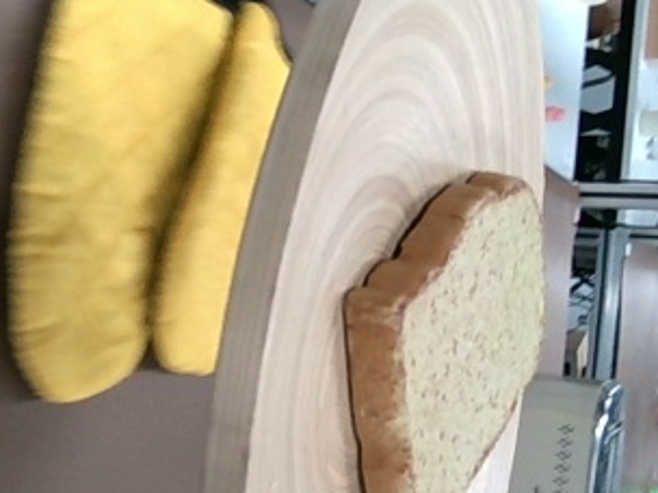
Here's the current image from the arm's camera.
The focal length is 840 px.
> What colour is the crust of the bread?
Brown
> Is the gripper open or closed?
It can't be told, because no gripper is visible in the photo.
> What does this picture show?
A slice of bread rests on a pale wooden board, with a yellow quilted mitt lying on the surface beside it and a metallic appliance nearby.
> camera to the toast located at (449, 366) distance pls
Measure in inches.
approximately 9.1 inches
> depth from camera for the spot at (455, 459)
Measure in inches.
approximately 9.6 inches
